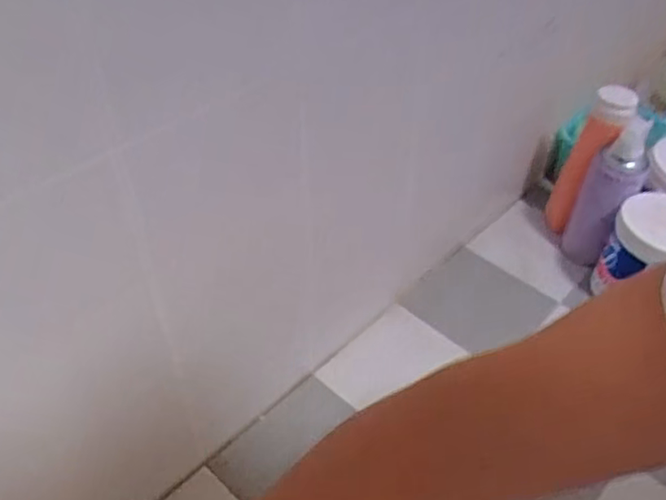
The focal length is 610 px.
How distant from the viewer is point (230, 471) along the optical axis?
597 mm

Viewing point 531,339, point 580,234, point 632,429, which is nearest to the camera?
point 632,429

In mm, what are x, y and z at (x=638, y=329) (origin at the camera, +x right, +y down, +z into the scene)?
(153, 40, 301)

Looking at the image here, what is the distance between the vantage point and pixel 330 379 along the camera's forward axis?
67.3 cm

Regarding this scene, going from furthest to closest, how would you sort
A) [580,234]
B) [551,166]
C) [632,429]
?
[551,166]
[580,234]
[632,429]

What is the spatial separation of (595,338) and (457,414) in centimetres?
8.1

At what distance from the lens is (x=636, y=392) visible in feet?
0.974

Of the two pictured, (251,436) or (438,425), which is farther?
(251,436)

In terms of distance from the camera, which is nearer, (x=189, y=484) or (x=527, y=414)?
(x=527, y=414)

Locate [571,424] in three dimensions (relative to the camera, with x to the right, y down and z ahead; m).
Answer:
(0.121, 0.089, 0.305)

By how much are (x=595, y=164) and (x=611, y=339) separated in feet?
1.767

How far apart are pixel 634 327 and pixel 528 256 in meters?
0.564

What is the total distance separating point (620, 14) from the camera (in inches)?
31.84

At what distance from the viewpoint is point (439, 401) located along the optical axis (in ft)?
1.078

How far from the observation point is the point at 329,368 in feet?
2.231

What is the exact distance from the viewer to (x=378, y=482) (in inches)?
13.16

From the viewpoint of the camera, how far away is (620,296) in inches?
12.21

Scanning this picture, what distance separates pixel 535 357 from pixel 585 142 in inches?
24.78

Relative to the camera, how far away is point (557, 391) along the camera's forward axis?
309mm

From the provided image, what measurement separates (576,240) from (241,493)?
562mm

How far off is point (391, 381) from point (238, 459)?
18.7 cm

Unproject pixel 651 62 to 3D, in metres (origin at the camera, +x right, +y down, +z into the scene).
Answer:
(0.577, -0.340, 1.093)

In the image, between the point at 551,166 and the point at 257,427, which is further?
the point at 551,166
